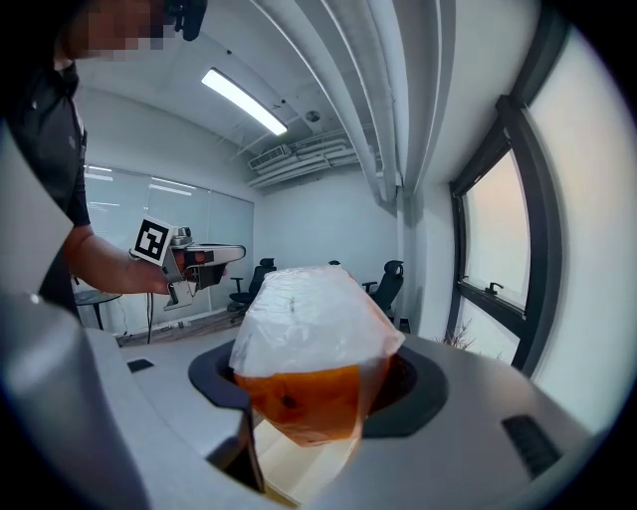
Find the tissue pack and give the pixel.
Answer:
[314,349]

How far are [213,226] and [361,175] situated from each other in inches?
116.99

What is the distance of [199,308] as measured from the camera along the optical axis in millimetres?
2275

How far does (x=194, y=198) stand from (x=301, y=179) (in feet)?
7.088

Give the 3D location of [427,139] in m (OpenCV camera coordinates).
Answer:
(0.772, -0.808, 0.765)

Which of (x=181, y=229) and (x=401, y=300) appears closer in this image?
(x=181, y=229)

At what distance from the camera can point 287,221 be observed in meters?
3.185

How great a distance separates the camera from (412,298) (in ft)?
6.472

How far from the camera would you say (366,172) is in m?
1.390

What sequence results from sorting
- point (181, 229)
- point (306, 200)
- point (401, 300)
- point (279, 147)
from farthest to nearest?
point (306, 200), point (279, 147), point (401, 300), point (181, 229)

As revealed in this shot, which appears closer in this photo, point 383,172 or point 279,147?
point 383,172

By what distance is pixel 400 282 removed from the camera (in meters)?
1.266

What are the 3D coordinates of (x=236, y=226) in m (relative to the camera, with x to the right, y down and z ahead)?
(-1.799, -0.616, 3.053)

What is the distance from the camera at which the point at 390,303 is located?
1.322m

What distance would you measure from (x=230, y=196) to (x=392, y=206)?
3201 millimetres

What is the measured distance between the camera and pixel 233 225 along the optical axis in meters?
2.987

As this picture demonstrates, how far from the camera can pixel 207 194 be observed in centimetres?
242.1

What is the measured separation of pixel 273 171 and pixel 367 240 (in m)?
2.277
